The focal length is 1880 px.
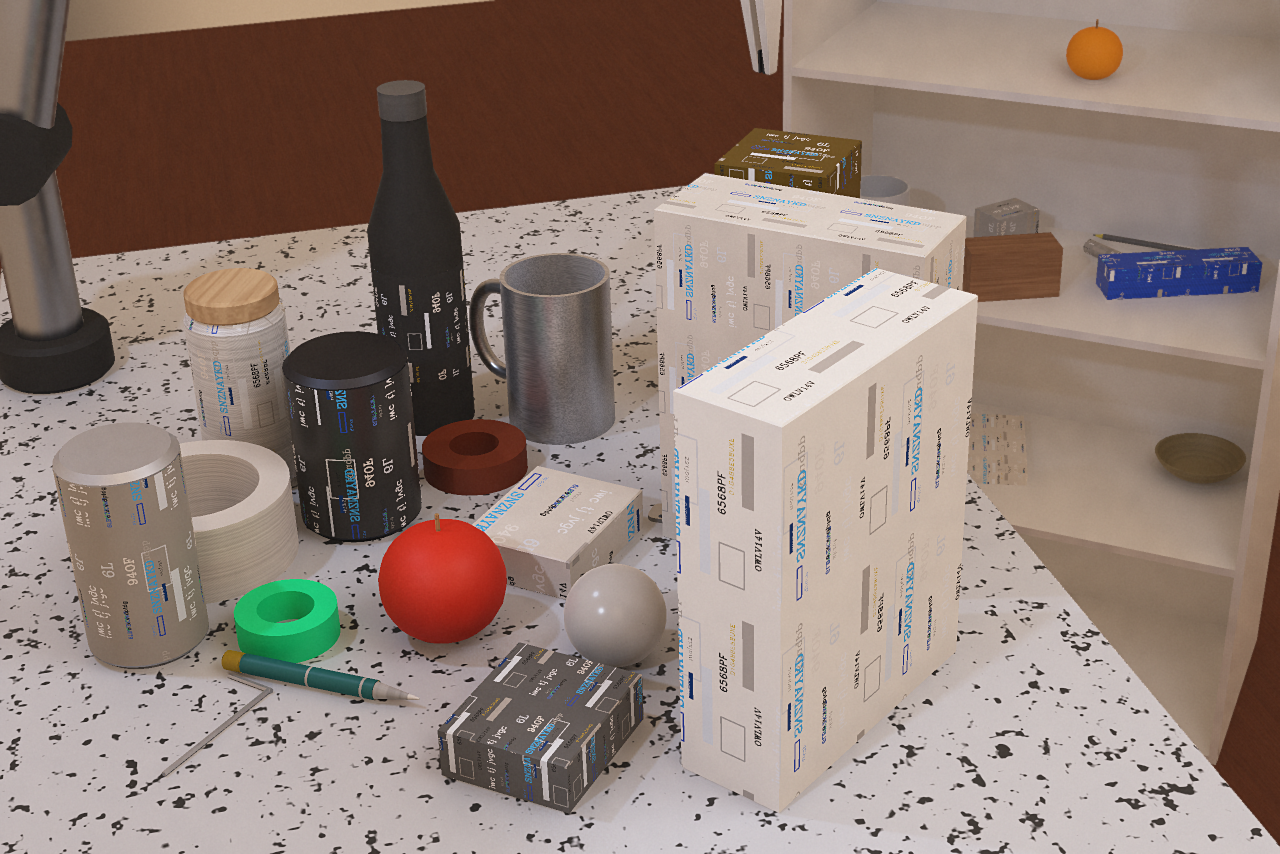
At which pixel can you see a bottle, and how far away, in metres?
(419, 263), 1.194 metres

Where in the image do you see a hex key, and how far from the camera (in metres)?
(226, 723), 0.975 metres

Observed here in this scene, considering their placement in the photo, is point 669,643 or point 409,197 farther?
point 409,197

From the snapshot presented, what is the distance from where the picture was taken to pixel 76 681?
3.335 ft

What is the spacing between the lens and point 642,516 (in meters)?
1.136

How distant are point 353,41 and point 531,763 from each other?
4.564 m

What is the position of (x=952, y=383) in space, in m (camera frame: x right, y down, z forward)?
(0.154, -0.021, 0.922)

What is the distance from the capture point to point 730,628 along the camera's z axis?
874 mm

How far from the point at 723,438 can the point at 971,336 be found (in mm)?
166

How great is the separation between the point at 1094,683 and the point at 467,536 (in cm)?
34.3

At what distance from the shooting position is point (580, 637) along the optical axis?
0.990 m

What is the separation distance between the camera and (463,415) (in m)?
1.260

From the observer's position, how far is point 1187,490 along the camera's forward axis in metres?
2.381

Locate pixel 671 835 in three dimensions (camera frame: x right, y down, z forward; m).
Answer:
(0.015, 0.194, 0.892)

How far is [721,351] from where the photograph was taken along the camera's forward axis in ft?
3.445

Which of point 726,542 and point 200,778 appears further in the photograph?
point 200,778

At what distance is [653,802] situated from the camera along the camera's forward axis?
914mm

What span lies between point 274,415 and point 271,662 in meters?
0.209
